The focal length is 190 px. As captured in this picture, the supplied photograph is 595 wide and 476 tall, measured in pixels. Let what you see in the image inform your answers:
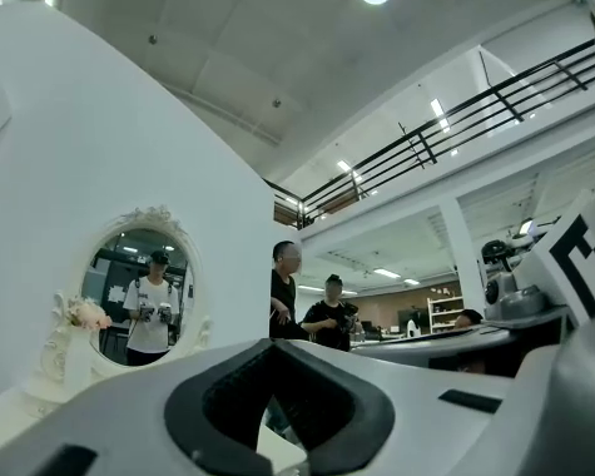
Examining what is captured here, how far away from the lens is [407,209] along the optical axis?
7.432 feet

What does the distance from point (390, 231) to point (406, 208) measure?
22.18 inches

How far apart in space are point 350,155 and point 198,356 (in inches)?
210.73

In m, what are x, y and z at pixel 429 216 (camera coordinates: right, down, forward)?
(1.724, -0.295, 2.271)

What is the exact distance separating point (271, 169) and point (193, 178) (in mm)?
4699

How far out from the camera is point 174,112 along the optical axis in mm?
876

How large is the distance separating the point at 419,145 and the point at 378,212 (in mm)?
1368

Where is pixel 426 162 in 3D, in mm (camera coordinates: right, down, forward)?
(1862, -1083, 2411)

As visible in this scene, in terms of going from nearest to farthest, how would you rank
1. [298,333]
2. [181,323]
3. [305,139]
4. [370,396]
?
1. [370,396]
2. [181,323]
3. [298,333]
4. [305,139]

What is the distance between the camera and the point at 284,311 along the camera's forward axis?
3.619ft

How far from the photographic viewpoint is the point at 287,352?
8.8cm

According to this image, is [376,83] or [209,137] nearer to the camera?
[209,137]

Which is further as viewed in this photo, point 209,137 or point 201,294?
point 209,137

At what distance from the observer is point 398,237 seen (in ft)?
10.34

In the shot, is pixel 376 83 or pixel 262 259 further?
pixel 376 83

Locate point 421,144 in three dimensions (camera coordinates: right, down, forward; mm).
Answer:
(1970, -1459, 2609)

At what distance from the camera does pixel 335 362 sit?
0.257ft

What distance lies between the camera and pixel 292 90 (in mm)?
3460

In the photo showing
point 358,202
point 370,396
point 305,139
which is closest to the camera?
point 370,396

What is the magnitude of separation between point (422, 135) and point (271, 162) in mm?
3791

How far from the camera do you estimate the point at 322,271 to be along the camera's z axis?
4.72 m

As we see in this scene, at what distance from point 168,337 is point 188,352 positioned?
4.34 inches

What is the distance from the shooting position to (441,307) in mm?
5435
